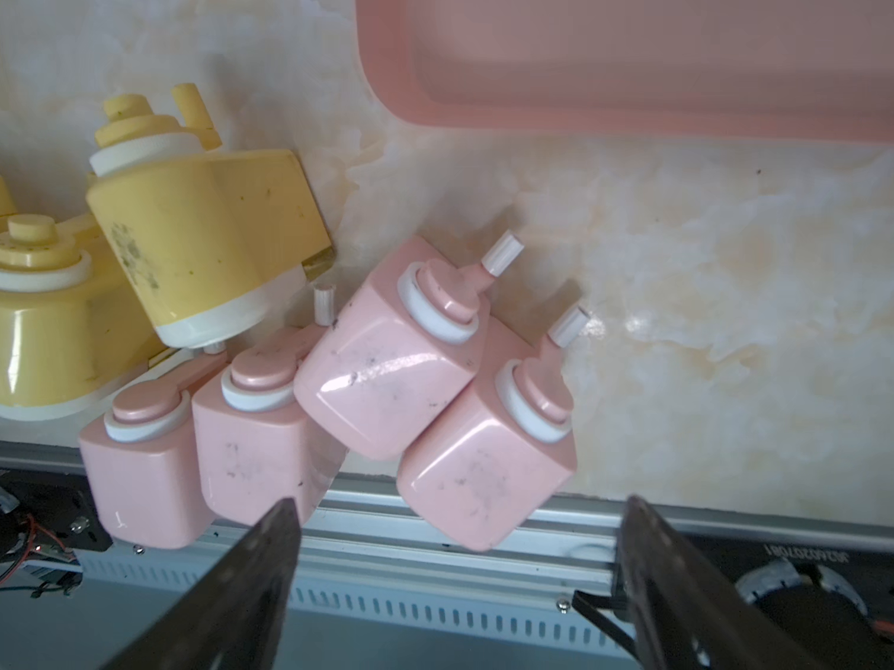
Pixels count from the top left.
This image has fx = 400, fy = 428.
**Hit the yellow sharpener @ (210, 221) sideways toward the nearest side edge of the frame. Which way is that, right or left?**
left

**Suppose the photo fades out column by column, beginning on the right. Is the yellow sharpener gone before the middle of the picture?**
no

**If the image were rotated a full 360 degrees, which side would the pink tray @ (795, 49) be on, left or right?**
right

